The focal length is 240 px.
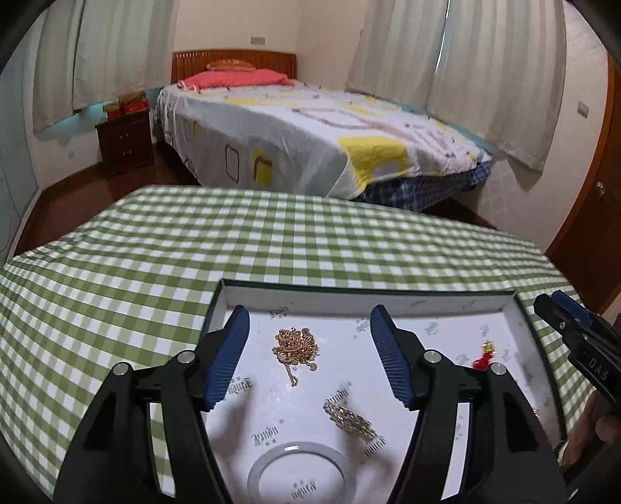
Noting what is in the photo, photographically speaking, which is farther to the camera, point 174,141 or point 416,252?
point 174,141

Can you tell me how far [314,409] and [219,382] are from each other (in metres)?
0.103

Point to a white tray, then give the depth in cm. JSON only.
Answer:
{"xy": [458, 301], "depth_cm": 21.0}

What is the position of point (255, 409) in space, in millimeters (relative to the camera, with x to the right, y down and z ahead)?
(-39, 112, 139)

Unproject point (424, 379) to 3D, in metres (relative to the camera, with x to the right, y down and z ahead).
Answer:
(0.038, 0.043, 0.066)

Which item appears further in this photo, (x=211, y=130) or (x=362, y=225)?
(x=211, y=130)

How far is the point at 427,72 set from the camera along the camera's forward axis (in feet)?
3.889

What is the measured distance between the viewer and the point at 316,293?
19.2 cm

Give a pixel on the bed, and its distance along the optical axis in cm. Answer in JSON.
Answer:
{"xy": [311, 136], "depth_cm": 42.3}

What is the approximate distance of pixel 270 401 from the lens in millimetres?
145

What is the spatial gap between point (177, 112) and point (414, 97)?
1561 mm

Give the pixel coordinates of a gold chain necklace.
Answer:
(296, 347)

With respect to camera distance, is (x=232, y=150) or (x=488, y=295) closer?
(x=488, y=295)

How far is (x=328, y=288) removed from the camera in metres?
0.194

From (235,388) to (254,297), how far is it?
7.7 centimetres

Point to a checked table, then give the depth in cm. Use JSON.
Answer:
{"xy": [117, 271], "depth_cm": 20.3}

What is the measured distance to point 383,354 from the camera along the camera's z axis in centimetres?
9.6

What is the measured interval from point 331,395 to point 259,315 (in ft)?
0.297

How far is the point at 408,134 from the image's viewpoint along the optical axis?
2.212ft

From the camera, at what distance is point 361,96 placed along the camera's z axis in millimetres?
1634

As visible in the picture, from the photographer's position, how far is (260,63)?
185.8 cm
